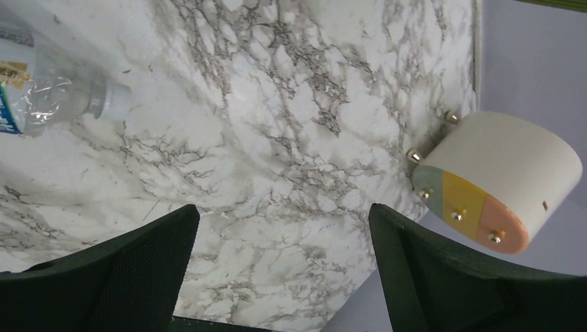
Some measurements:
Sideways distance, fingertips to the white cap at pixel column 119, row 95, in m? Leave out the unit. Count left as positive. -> 0.127
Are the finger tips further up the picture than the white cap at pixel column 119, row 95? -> nope
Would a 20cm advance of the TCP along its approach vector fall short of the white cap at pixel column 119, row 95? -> nope
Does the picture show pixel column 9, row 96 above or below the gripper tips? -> above
